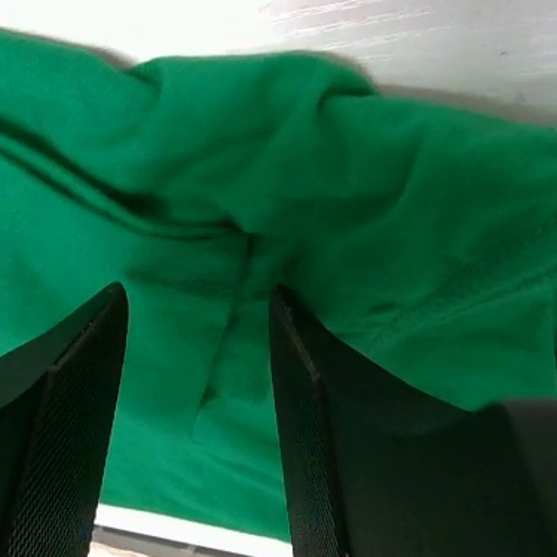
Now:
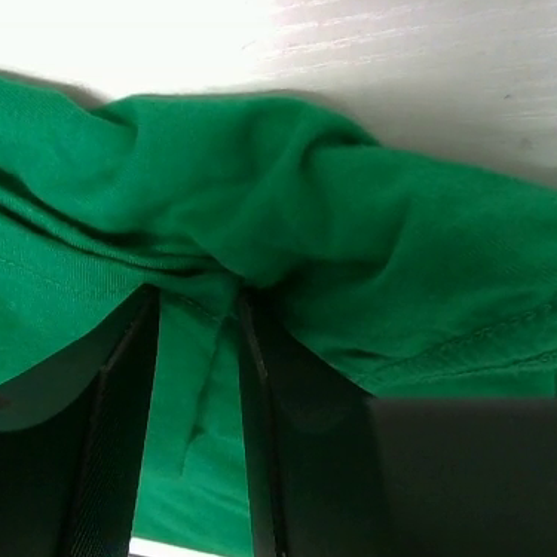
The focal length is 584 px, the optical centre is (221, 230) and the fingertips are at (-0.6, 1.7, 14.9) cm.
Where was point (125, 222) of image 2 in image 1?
[146, 178]
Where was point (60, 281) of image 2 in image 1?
[79, 242]
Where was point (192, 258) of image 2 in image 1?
[207, 218]
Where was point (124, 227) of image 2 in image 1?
[145, 185]
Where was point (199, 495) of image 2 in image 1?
[208, 464]
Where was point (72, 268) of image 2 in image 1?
[90, 230]
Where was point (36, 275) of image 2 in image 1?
[58, 236]
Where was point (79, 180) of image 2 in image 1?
[105, 136]
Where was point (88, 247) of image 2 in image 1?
[107, 208]
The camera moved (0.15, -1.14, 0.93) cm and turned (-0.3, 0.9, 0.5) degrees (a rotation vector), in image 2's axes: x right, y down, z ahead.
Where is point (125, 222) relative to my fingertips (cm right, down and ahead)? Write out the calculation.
Match in image 1: (146, 178)
Lens distortion: small
Without the rotation = (146, 178) rotated by (0.3, -0.9, -0.5) degrees = (136, 175)
Disparity in y = 175 - 222 = -47 px
Pixels from centre = 175 - 230 = -55 px
Depth = (focal length * move down - pixels from centre * move ahead) / disparity = (584 * (-1.14) - (-55) * 0.93) / (-47) = (-665.76 - (-51.15)) / (-47) = -614.61 / (-47) = 13.1 cm
Right of the camera = (x - centre x) * depth / focal length = (125 - 221) * 13.1 / 584 = -2.2 cm
Down from the camera = (y - centre y) * depth / focal length = (222 - 230) * 13.1 / 584 = -0.2 cm
Offset = (right, down, depth) - fingertips = (-2.2, -0.2, 13.1) - (-0.6, 1.7, 14.9) = (-1.6, -1.9, -1.8) cm
Is that point where the fingertips would close? no
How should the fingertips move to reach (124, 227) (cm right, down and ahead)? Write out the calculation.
Match in image 1: (145, 185)
Lens distortion: small
Without the rotation = (145, 185) rotated by (0.3, -0.9, -0.5) degrees = (135, 183)
Disparity in y = 183 - 227 = -44 px
Pixels from centre = 183 - 230 = -47 px
Depth = (focal length * move down - pixels from centre * move ahead) / disparity = (584 * (-1.14) - (-47) * 0.93) / (-44) = (-665.76 - (-43.71)) / (-44) = -622.05 / (-44) = 14.1 cm
Right of the camera = (x - centre x) * depth / focal length = (124 - 221) * 14.1 / 584 = -2.3 cm
Down from the camera = (y - centre y) * depth / focal length = (227 - 230) * 14.1 / 584 = -0.1 cm
Offset = (right, down, depth) - fingertips = (-2.3, -0.1, 14.1) - (-0.6, 1.7, 14.9) = (-1.7, -1.8, -0.8) cm
Is that point where the fingertips would close? maybe
